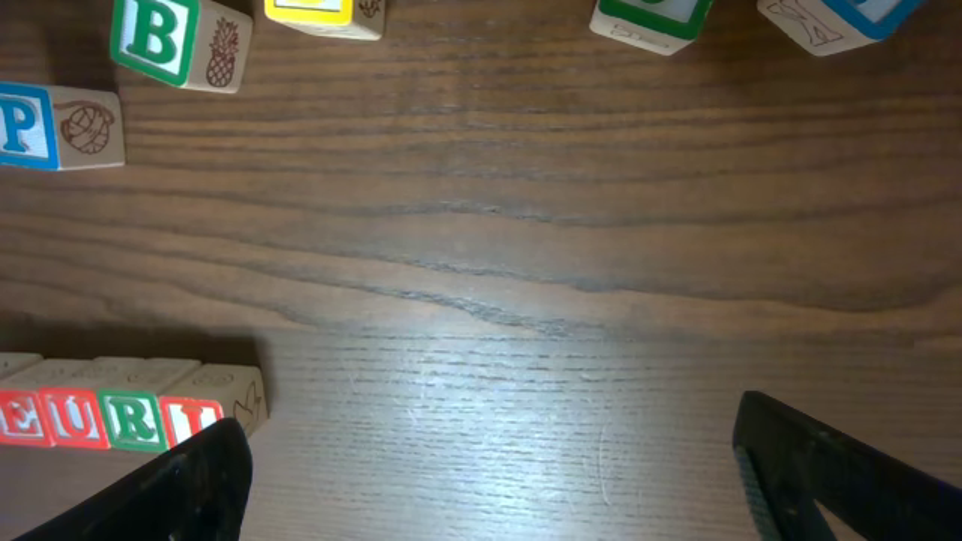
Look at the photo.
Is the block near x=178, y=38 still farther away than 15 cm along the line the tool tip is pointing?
Nope.
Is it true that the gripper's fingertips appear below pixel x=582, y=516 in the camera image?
Nope.
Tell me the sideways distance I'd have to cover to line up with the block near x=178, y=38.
Left 10.1 cm.
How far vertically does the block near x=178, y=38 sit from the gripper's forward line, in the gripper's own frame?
Up 7.4 cm.
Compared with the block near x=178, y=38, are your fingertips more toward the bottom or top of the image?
Bottom.
